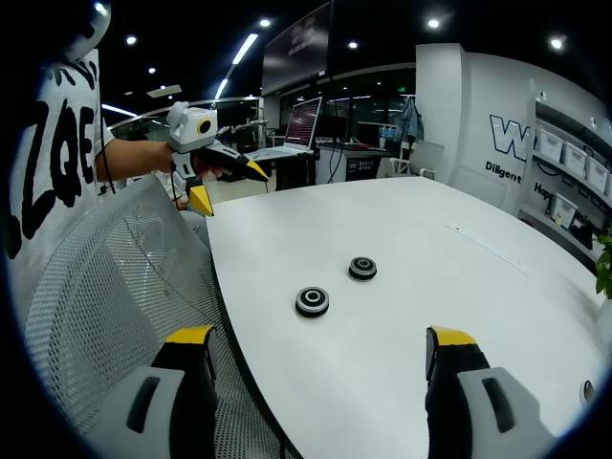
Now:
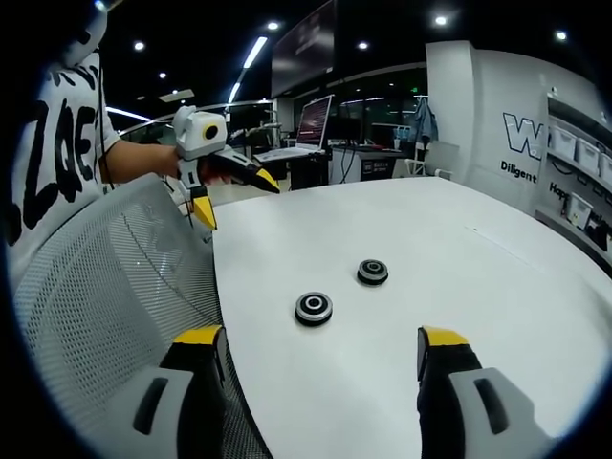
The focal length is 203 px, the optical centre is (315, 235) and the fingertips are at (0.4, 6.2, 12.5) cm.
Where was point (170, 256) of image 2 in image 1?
[168, 256]
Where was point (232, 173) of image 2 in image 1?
[222, 166]
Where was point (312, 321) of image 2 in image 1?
[312, 313]
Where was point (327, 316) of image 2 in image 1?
[324, 308]
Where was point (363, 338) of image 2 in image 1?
[358, 328]
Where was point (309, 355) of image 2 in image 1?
[310, 345]
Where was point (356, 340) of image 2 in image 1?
[351, 329]
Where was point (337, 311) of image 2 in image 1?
[332, 303]
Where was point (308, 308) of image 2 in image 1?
[307, 301]
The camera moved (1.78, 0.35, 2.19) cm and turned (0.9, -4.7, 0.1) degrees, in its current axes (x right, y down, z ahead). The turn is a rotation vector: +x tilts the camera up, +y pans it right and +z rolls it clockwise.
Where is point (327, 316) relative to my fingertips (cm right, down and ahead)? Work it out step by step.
Same point in image 1: (324, 308)
Lens distortion: small
With the camera's turn undone = (324, 308) rotated by (-0.9, 4.7, -0.1) degrees = (341, 312)
Shift in x = 341 - 327 = 14 px
Pixels from centre = 341 - 315 = 26 px
Depth = (focal length * move right - pixels from centre * move ahead) / shift = (203 * 1.78 - 26 * 2.19) / 14 = (361.34 - 56.94) / 14 = 304.4 / 14 = 21.7 cm
Right of the camera ~ 1.4 cm
Down from the camera ~ 9.2 cm
Offset = (right, down, depth) - fingertips = (1.4, 9.2, 21.7) - (0.4, 6.2, 12.5) = (1.0, 3.0, 9.2) cm
Would closing now pinch that exact spot? no
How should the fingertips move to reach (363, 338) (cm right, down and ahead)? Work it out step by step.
Same point in image 1: (358, 328)
Lens distortion: too large to triangulate
Estimated depth ~ 19.6 cm
Right of the camera ~ 5.3 cm
Down from the camera ~ 11.3 cm
Offset = (right, down, depth) - fingertips = (5.3, 11.3, 19.6) - (0.4, 6.2, 12.5) = (4.9, 5.1, 7.1) cm
Would closing now pinch that exact spot? no
